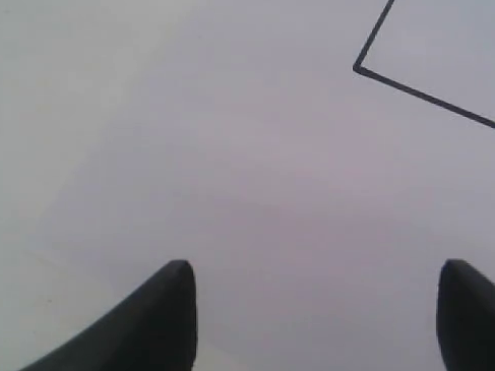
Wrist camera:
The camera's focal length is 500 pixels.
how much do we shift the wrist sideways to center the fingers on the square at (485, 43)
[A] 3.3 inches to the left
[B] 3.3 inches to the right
B
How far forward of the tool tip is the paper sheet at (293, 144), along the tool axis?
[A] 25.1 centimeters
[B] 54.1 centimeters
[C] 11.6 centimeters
C
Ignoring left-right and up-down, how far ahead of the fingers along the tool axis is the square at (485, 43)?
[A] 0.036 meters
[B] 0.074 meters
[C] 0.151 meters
C
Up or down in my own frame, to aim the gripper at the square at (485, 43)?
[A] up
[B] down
A
